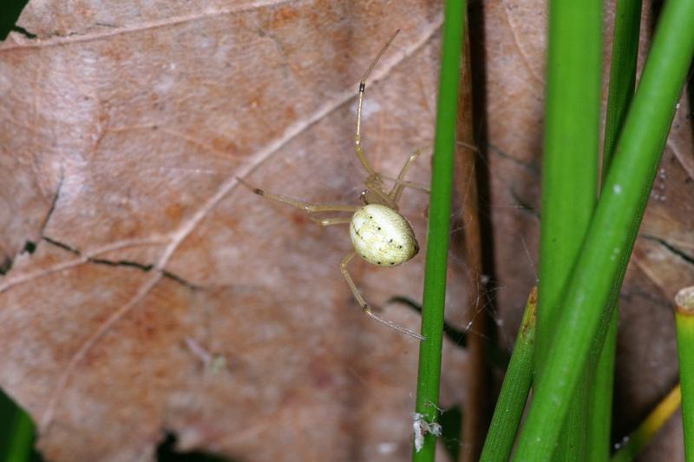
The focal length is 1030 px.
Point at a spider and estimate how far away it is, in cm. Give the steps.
Pixel: (369, 217)
Opposite edges: (385, 324), (388, 40)
Apparent size = √((388 - 385)² + (324 - 40)²) = 284 px
Actual size ≈ 1.6 cm
Distance = focal length × actual size / apparent size = 1030 × 1.6 / 284 = 5.8 cm
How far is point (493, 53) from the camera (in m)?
0.051
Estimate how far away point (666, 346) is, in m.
0.059
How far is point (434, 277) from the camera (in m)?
0.043
